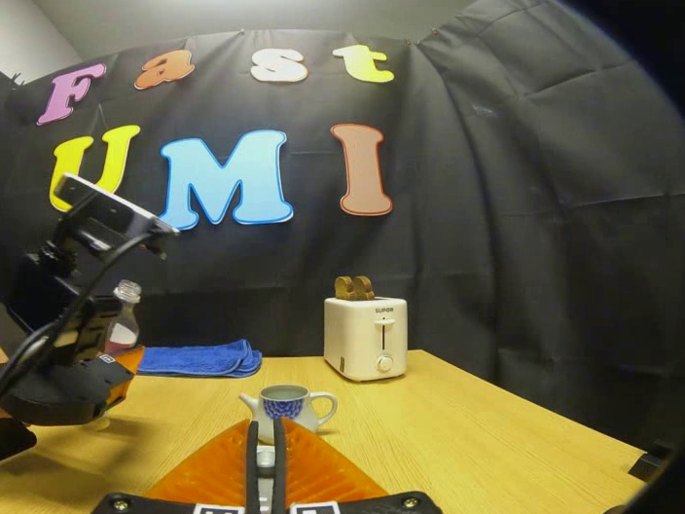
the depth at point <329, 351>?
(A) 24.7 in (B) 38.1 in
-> A
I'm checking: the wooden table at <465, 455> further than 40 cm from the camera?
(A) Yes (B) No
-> B
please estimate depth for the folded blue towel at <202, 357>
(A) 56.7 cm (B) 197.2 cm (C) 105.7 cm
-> A
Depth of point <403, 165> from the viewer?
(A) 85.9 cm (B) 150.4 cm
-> A
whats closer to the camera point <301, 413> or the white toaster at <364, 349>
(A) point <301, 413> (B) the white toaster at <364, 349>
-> A
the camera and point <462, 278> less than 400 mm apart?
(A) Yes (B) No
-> B
